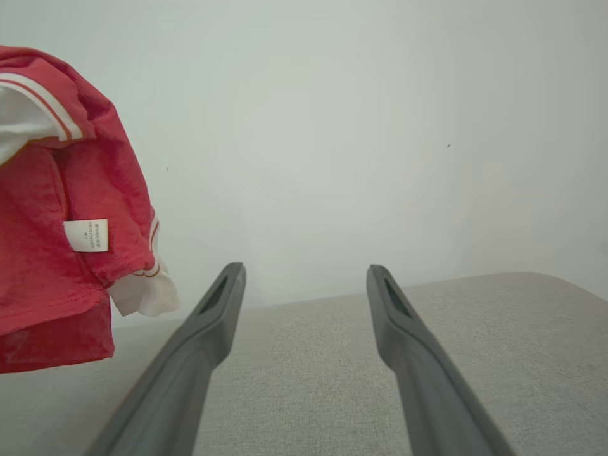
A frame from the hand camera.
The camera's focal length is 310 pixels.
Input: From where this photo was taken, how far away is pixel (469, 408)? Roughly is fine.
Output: 2 in.
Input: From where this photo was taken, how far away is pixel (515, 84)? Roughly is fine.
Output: 21 in.
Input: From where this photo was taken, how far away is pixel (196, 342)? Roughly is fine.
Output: 3 in.
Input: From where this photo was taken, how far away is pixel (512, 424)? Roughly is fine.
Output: 9 in.
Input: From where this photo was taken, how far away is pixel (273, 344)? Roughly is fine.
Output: 14 in.
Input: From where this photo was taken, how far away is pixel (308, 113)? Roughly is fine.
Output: 22 in.
